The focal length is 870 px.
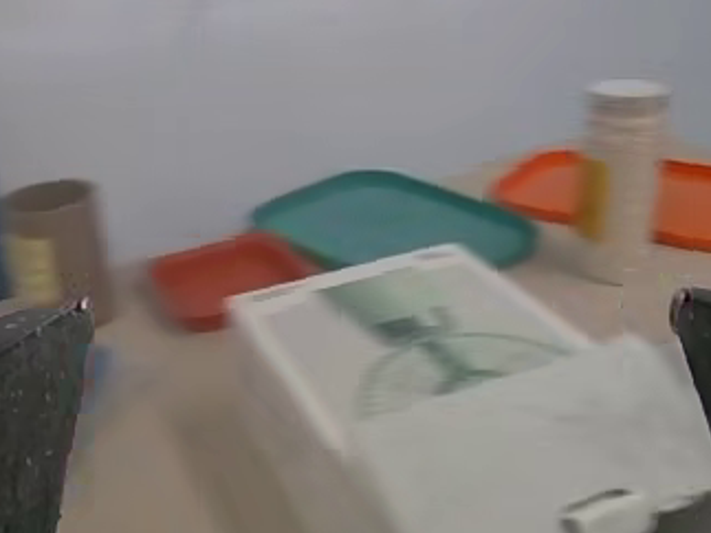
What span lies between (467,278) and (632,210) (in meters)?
0.213

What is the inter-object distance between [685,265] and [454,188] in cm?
26.5

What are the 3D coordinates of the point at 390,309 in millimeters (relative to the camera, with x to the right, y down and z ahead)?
(19, 24, 482)

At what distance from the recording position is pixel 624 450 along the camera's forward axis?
13.80 inches

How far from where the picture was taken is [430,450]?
346 mm

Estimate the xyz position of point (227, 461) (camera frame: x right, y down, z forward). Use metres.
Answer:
(-0.074, 0.112, 0.498)

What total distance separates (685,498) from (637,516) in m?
0.022

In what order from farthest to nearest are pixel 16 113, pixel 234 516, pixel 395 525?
pixel 16 113, pixel 234 516, pixel 395 525

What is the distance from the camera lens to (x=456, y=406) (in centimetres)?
36.6

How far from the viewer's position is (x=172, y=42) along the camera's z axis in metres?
0.871

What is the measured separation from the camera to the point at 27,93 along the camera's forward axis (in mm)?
815

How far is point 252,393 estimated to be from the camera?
49.0cm

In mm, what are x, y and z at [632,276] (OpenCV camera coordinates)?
(217, 8, 679)

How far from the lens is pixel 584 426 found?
1.180 feet

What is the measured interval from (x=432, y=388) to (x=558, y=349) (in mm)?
73

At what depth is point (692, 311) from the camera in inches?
4.06

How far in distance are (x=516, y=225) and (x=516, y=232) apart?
0.010 m

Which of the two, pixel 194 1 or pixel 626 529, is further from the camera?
pixel 194 1

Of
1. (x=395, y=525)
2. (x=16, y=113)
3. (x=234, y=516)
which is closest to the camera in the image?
(x=395, y=525)

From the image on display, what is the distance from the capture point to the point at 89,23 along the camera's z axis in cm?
82.7

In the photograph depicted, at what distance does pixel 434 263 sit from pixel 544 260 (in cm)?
21.8

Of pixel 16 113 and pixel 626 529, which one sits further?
pixel 16 113
